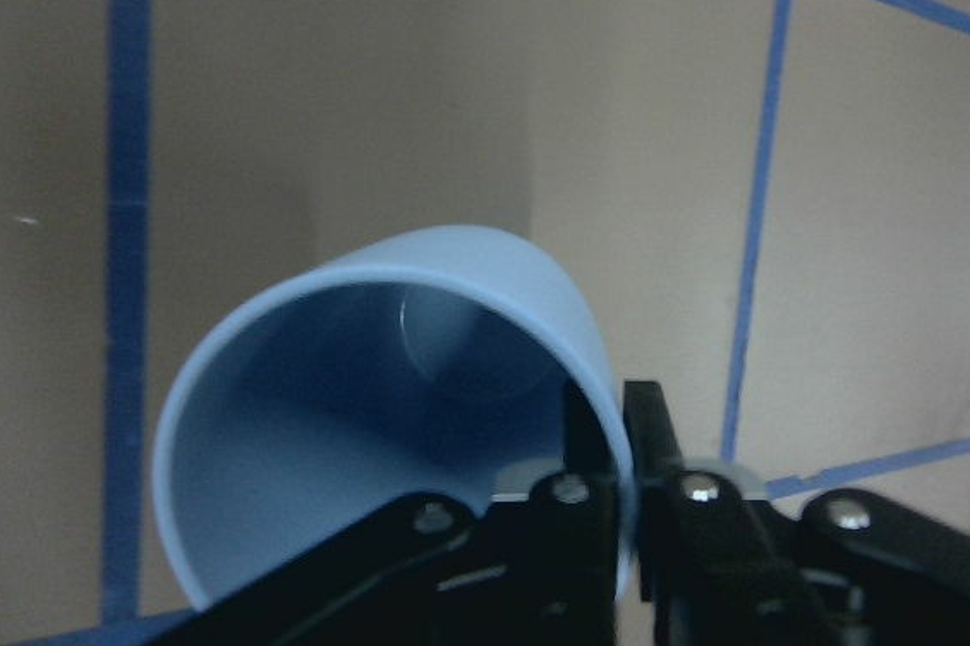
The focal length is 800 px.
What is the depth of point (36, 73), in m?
0.193
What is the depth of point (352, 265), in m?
0.127
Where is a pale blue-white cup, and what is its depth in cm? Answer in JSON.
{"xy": [402, 368], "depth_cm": 22.6}
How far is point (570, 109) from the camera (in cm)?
28.4
